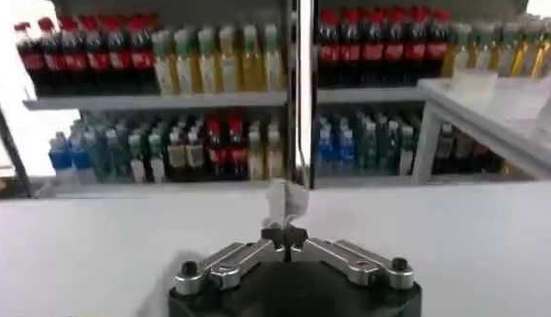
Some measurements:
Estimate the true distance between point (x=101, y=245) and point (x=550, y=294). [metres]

0.378 meters.

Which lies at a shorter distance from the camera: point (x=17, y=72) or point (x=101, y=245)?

Point (x=101, y=245).

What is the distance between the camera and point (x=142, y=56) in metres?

1.044 meters.

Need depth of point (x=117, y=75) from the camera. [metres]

1.073 meters.

